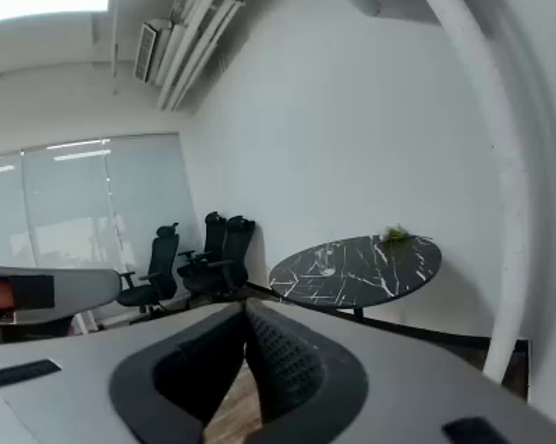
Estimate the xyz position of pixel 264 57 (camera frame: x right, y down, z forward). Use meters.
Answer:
(-0.086, -1.540, 1.649)

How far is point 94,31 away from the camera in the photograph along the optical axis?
1.427 meters

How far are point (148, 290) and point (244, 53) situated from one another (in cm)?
297.9

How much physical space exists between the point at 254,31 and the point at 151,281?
3.011m

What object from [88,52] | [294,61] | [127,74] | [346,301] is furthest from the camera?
[127,74]

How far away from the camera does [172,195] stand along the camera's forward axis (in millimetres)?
2904

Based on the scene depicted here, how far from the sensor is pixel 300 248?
1965 millimetres

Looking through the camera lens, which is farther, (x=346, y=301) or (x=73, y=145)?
(x=73, y=145)

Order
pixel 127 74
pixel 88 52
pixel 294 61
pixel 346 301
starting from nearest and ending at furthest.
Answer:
pixel 346 301
pixel 294 61
pixel 88 52
pixel 127 74

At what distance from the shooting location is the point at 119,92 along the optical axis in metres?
2.274

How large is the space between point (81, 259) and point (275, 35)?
3.465 m

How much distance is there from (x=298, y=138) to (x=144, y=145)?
2387mm

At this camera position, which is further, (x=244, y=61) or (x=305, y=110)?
(x=244, y=61)

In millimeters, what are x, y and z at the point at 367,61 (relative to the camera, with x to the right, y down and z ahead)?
(601, -983, 1094)

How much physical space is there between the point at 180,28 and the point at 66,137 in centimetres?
213.9

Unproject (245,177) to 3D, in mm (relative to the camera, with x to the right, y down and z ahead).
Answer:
(-353, -497, 2307)

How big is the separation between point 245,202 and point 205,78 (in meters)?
1.897

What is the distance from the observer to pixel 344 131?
136.4 centimetres

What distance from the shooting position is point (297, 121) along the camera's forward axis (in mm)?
1620

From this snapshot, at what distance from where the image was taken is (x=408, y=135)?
1.087m

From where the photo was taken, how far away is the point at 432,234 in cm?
113.6

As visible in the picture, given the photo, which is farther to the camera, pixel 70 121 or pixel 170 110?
pixel 170 110

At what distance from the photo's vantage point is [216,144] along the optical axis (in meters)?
2.608
